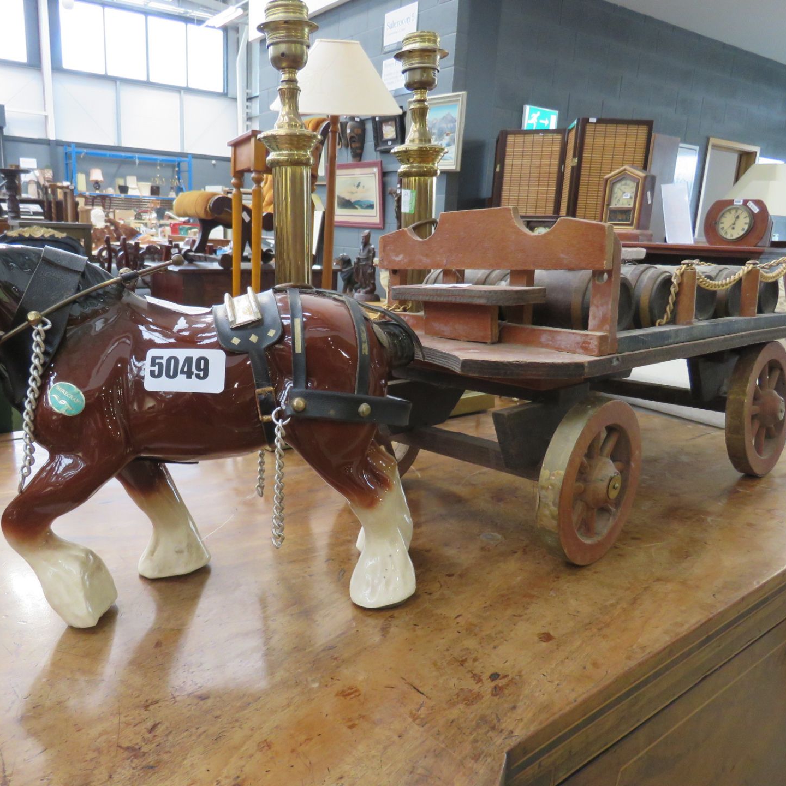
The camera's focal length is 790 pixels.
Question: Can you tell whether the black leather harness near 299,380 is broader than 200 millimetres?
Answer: no

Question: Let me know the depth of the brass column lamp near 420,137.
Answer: 727 millimetres

